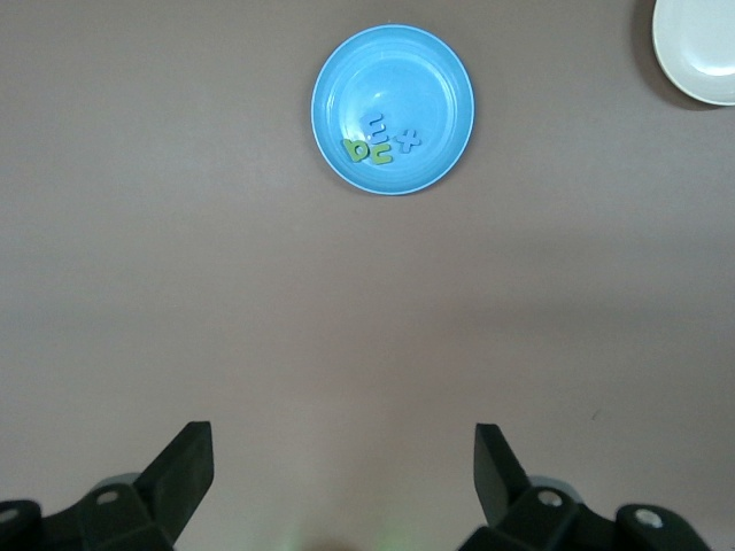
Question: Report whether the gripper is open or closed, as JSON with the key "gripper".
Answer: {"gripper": "open"}

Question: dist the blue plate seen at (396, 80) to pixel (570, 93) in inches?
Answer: About 9 in apart.

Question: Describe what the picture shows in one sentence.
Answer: A robot gripper's two black fingers point toward a blue plate holding small blue and green letter-like pieces, with part of a white plate at the top right.

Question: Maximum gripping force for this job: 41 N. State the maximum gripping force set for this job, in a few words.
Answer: 41 N

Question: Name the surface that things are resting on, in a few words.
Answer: A plain greyish-beige surface

